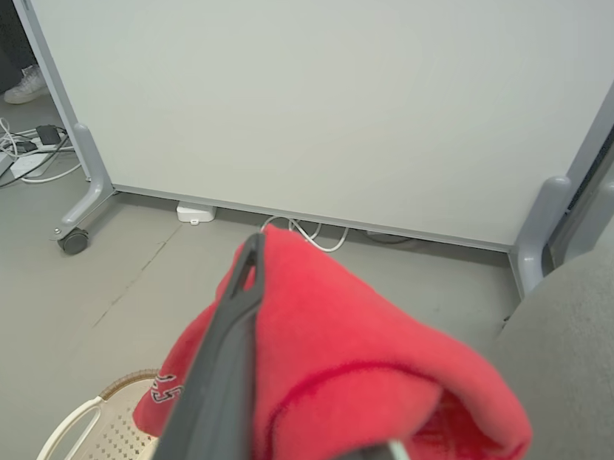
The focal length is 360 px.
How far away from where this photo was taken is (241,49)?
58.5 centimetres

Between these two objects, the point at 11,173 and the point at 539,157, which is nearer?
the point at 539,157

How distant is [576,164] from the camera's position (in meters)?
0.589

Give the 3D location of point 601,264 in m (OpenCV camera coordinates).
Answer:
(0.280, 0.033, 0.359)

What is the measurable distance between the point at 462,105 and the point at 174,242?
2.116 ft

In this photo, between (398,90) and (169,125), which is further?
(169,125)

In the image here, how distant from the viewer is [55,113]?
55.31 inches

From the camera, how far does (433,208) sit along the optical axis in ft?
2.307

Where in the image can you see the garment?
(339,362)

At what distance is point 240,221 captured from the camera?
2.887 feet

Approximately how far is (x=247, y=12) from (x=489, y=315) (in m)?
0.671

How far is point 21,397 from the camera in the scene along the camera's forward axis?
548 mm

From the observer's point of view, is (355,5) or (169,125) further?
(169,125)

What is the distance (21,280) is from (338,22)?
2.683 ft

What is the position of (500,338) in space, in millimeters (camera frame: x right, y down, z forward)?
(244, 137, 475)

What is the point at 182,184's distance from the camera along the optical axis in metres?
0.815

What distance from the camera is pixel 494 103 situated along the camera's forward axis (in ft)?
1.823

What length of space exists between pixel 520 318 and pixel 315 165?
42.0cm
